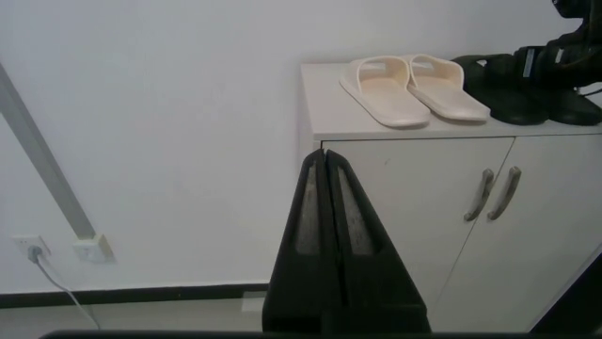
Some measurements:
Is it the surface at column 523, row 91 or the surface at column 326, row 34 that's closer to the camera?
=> the surface at column 523, row 91
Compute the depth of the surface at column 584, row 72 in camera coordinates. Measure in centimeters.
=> 32.3cm
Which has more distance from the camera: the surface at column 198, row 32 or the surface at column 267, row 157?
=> the surface at column 267, row 157
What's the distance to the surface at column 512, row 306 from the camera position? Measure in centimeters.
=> 59.0cm
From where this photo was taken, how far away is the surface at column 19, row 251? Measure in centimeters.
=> 76.7cm
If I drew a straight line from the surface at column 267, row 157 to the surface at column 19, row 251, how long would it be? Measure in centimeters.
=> 67.6cm
